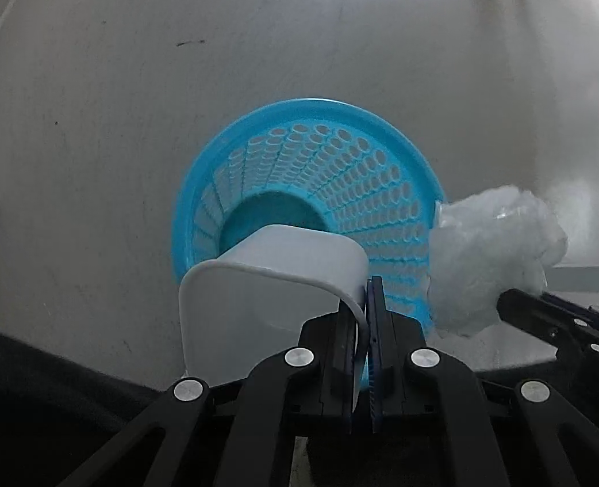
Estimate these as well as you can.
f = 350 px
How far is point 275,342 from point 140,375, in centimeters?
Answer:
40.2 centimeters
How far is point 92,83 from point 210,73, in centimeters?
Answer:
20.0 centimeters
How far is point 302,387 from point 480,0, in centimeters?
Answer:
98.9 centimeters
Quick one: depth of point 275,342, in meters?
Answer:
0.165 meters
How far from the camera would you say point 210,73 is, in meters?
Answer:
0.502 meters
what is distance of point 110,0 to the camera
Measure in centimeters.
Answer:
45.0 centimeters
